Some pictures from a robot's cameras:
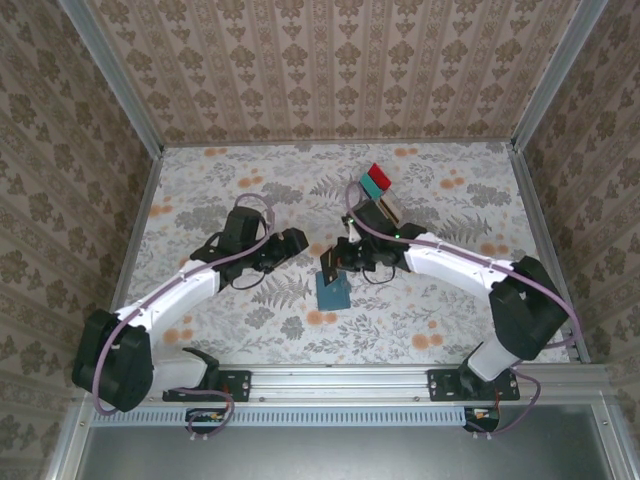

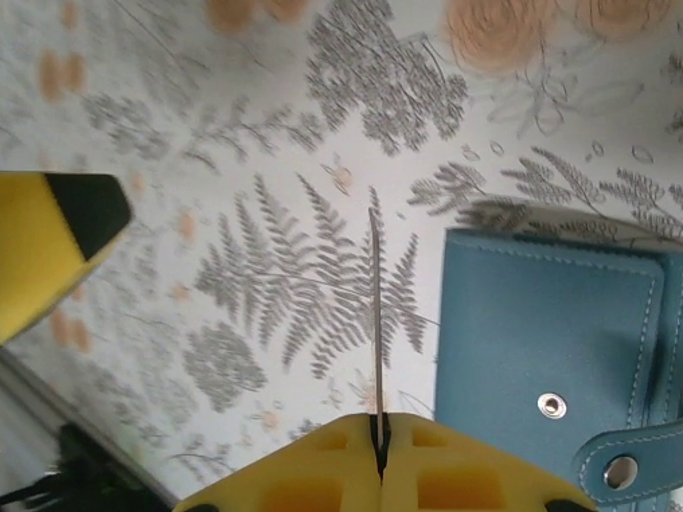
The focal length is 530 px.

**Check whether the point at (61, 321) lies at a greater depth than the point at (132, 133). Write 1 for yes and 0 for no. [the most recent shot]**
1

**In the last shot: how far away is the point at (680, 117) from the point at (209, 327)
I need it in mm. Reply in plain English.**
From the point at (209, 327) to the point at (680, 117) it is 259 millimeters.

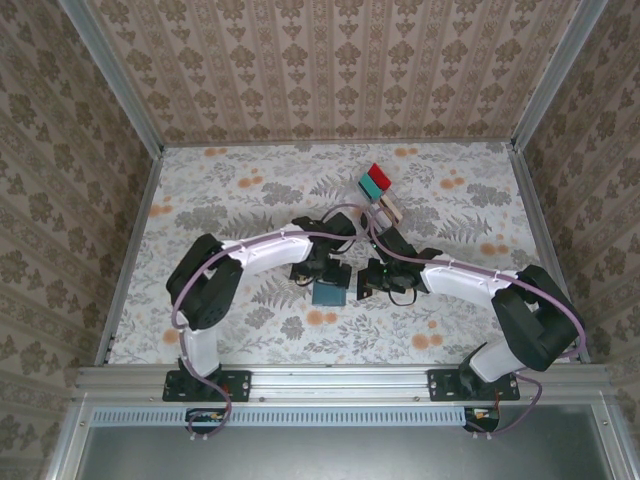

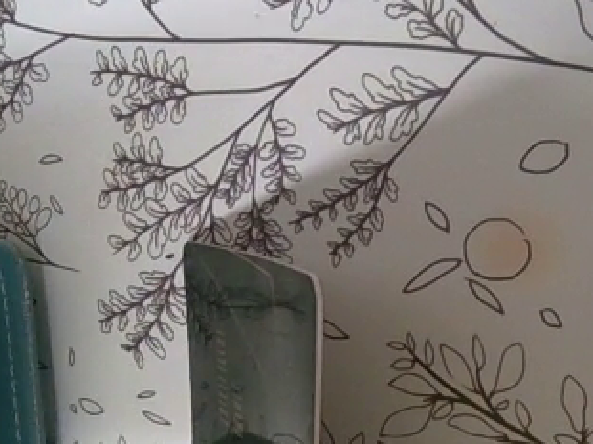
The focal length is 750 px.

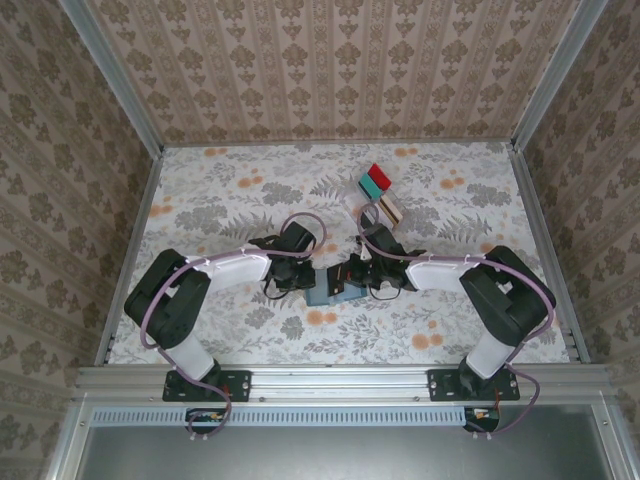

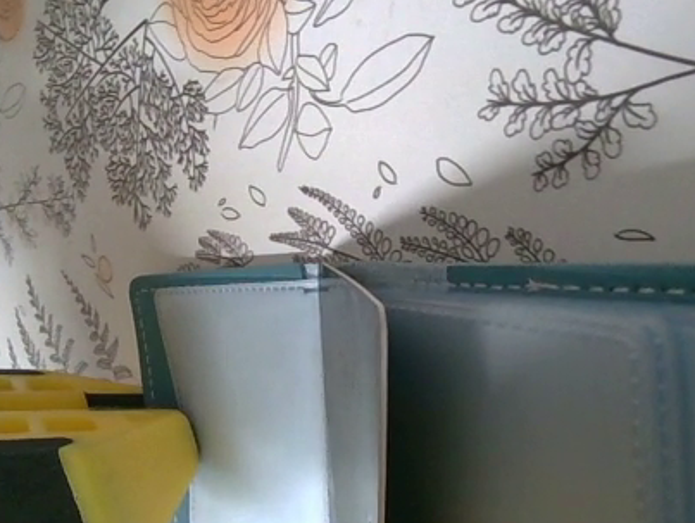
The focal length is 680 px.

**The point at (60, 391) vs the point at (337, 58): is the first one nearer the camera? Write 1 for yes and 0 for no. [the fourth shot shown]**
0

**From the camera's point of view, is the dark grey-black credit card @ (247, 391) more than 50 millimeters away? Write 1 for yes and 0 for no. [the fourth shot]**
1

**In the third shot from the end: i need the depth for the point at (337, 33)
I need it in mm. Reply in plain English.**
From the lens, the point at (337, 33) is about 110 millimeters away.

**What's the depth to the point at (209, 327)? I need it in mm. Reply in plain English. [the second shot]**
From the lens, the point at (209, 327) is about 316 millimeters away.

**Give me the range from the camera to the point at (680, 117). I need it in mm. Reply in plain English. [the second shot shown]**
Measured from the camera, the point at (680, 117) is 146 millimeters away.

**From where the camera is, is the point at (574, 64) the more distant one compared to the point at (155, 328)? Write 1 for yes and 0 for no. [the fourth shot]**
0

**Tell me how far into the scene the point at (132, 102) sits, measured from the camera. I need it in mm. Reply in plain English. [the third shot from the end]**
The image puts the point at (132, 102) at a depth of 125 millimeters.

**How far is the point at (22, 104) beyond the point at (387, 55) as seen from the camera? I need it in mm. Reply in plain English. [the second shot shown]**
With the point at (387, 55) set to zero depth, the point at (22, 104) sits at 235 millimeters.

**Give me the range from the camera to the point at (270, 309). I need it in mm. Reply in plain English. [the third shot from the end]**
The distance from the camera to the point at (270, 309) comes out to 105 millimeters.

